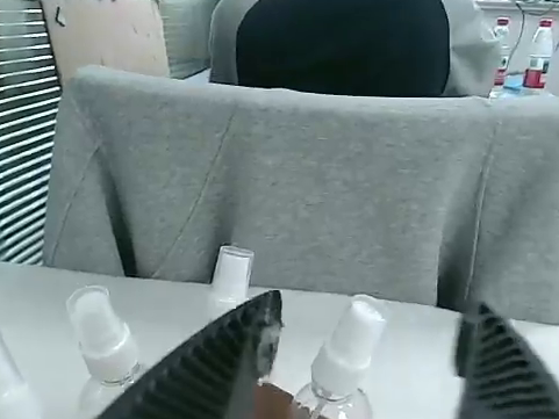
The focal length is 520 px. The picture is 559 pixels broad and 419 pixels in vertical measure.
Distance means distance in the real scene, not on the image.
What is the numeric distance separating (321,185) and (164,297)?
18.2 centimetres

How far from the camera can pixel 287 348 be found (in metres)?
0.424

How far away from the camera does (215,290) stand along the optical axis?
10.71 inches

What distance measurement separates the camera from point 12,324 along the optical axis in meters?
0.454

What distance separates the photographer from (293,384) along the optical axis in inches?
15.15

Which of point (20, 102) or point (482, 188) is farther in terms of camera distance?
point (20, 102)

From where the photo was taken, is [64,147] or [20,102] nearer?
[64,147]

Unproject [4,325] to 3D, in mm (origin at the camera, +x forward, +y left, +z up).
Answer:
(454, 228, -97)

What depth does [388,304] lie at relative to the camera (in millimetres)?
477

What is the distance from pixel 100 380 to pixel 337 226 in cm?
26.6

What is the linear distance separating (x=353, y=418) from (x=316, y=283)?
261mm

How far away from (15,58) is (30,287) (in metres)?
0.797

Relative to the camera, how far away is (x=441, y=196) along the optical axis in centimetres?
43.2

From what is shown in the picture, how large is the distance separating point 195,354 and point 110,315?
147mm

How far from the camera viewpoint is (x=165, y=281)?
0.519m

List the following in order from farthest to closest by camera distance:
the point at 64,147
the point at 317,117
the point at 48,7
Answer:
the point at 48,7 → the point at 64,147 → the point at 317,117

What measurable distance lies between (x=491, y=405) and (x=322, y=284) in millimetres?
418

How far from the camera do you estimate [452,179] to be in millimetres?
423

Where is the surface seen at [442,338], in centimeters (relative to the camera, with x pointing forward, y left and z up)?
(43.2, -13.8, -10.9)

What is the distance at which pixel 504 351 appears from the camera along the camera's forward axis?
96mm

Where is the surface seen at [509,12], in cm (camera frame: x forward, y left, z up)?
(173.2, -77.2, 66.3)

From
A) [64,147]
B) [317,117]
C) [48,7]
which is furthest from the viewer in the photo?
[48,7]

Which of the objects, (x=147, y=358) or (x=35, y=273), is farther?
(x=35, y=273)
